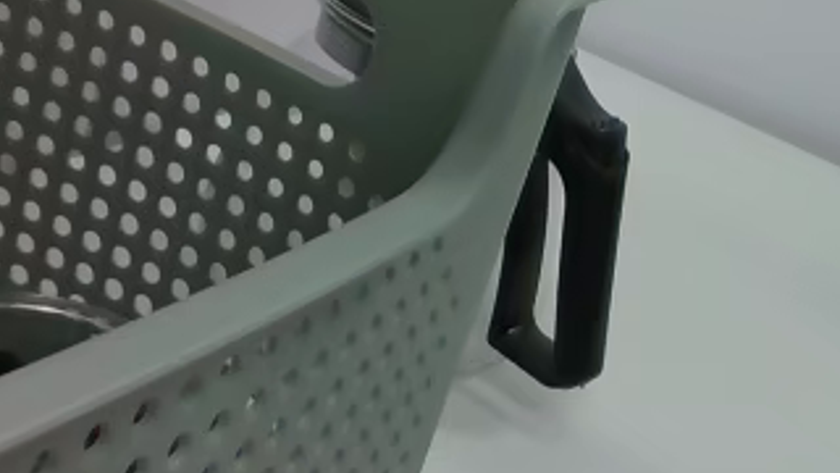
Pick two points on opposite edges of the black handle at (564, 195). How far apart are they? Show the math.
Physical size ≈ 10.4 cm
Opposite edges: (542, 381), (579, 70)
Size in pixels = sqrt((579 - 542)^2 + (381 - 70)^2) = 313 px
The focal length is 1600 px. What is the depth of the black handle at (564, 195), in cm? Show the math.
Depth = focal length * physical size / size in pixels = 1600 * 10.4 / 313 = 53.2 cm
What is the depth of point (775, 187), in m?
0.84
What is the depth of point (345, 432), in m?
0.31
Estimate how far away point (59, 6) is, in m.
0.43
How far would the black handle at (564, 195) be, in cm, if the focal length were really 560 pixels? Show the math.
Depth = focal length * physical size / size in pixels = 560 * 10.4 / 313 = 18.6 cm
